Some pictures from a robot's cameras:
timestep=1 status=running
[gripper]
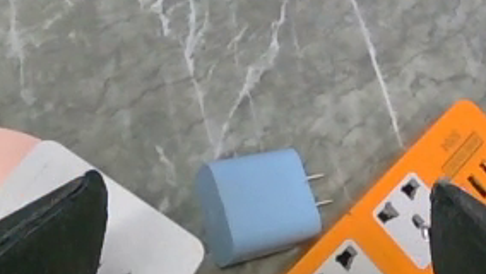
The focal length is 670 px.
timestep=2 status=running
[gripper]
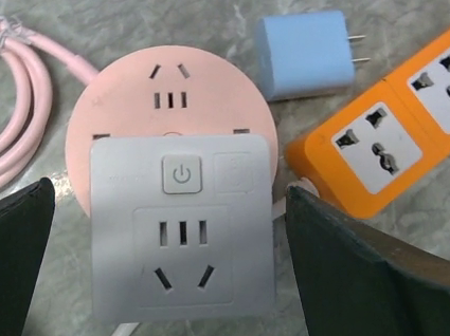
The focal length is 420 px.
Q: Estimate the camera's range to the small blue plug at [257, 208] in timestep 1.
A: 10.9 inches from the camera.
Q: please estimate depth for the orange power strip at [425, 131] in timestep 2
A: It's roughly 7.9 inches from the lens.
